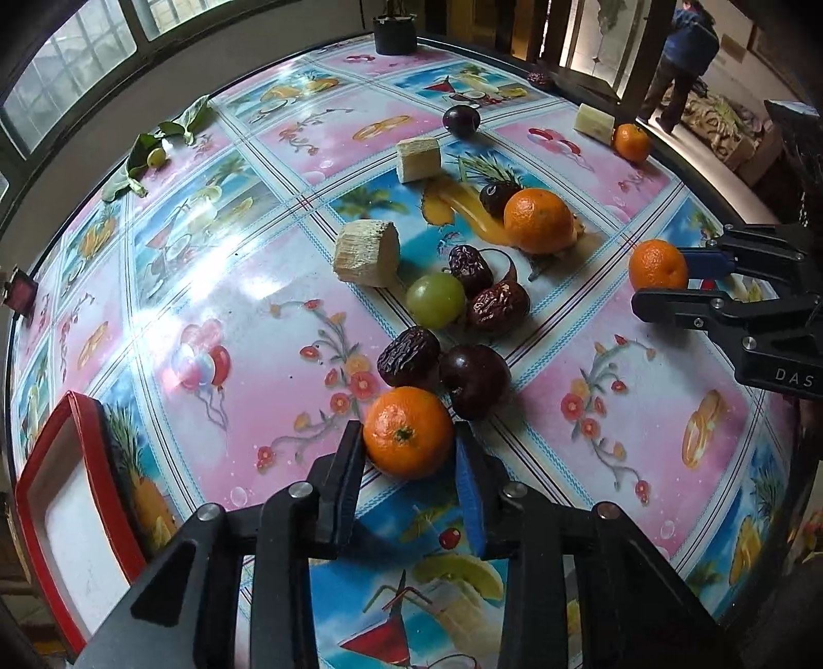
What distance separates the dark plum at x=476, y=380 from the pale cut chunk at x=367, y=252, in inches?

2.7 inches.

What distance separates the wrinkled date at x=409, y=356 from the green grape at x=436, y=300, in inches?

1.0 inches.

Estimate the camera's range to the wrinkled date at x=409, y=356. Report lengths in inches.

5.0 inches.

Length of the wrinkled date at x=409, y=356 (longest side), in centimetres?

2.8 centimetres.

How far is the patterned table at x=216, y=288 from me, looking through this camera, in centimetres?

16.1 centimetres.

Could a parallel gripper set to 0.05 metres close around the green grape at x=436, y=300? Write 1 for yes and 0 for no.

1

